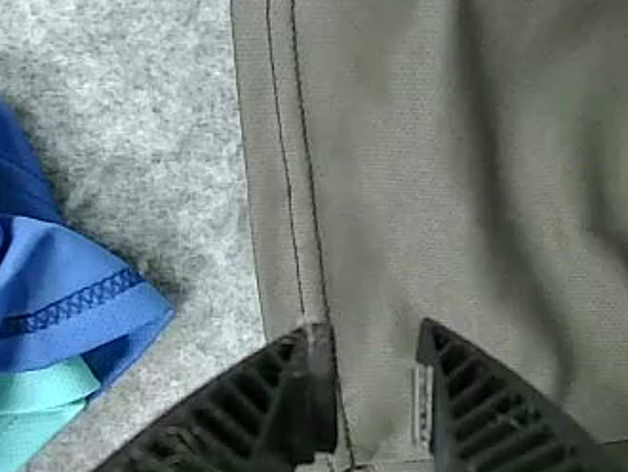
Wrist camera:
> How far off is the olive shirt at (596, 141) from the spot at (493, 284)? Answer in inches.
2.0 inches
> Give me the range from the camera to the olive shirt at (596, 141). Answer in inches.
9.5 inches
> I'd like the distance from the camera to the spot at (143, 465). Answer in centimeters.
9.9 centimeters
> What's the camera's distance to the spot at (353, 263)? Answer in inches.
10.1 inches
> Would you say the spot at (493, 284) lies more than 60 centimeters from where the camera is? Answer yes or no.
no
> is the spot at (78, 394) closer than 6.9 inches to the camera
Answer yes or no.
no
